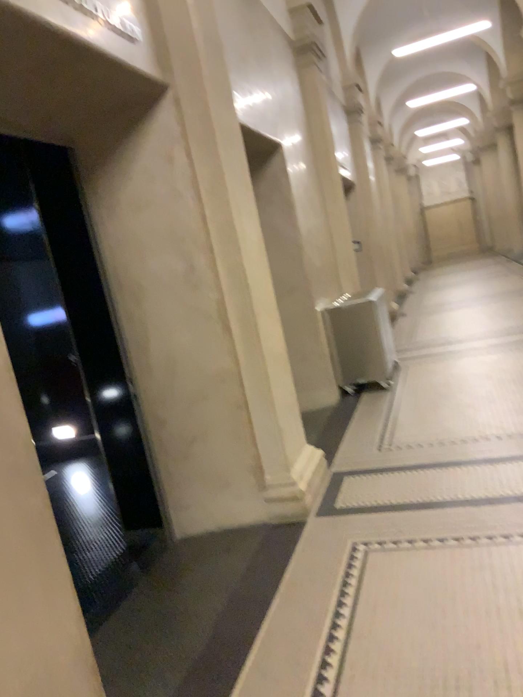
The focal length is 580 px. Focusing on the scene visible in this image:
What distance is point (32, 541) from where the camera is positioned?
5.77 ft

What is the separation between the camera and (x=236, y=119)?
15.1 ft

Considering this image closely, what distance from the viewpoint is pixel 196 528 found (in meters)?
3.75

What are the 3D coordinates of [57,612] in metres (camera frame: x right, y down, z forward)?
(-0.64, 0.86, 1.82)

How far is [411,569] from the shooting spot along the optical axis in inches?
111

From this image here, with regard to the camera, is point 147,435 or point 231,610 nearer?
point 231,610

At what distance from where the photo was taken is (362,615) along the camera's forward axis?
101 inches

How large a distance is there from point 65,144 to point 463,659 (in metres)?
3.13

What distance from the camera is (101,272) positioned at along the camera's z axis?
11.6 ft

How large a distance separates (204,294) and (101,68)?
1350 mm

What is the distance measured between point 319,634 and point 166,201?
2.46 meters

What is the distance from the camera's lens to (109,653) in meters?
2.66

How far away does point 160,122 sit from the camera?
341cm

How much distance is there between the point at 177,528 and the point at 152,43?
292cm

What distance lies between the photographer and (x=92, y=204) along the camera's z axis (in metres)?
3.46

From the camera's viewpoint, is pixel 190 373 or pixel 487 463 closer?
pixel 190 373

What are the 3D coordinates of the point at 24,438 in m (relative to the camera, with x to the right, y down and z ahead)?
(-0.74, 0.31, 1.81)

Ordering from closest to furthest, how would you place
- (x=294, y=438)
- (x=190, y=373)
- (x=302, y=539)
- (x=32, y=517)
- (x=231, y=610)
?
1. (x=32, y=517)
2. (x=231, y=610)
3. (x=302, y=539)
4. (x=190, y=373)
5. (x=294, y=438)

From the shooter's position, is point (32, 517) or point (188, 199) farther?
point (188, 199)

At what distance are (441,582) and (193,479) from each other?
1.66 meters

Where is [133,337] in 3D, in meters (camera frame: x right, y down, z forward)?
(-0.79, -0.02, 3.58)

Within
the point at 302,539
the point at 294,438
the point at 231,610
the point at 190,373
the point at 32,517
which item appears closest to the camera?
the point at 32,517

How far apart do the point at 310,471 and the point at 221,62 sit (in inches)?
108
